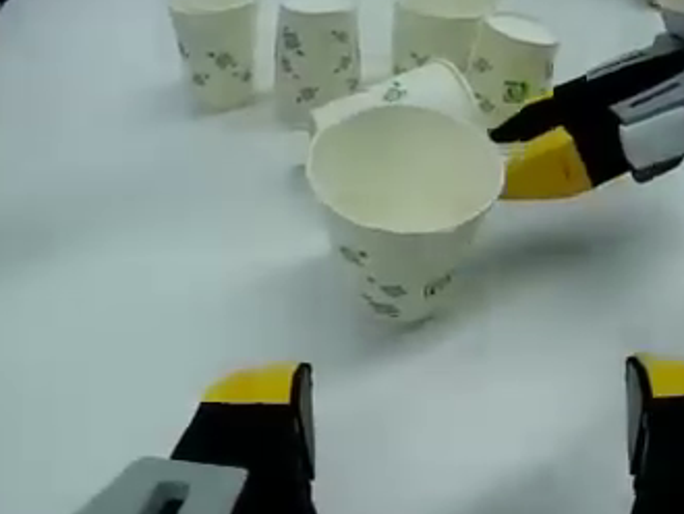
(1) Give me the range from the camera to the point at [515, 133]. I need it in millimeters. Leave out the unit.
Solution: 245
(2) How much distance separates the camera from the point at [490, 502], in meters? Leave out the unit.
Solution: 0.159
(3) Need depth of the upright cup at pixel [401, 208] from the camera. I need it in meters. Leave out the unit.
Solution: 0.201
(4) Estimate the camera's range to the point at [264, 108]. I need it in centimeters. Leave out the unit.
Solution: 32.1
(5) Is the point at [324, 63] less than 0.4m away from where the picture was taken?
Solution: Yes
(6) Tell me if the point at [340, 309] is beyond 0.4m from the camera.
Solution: No
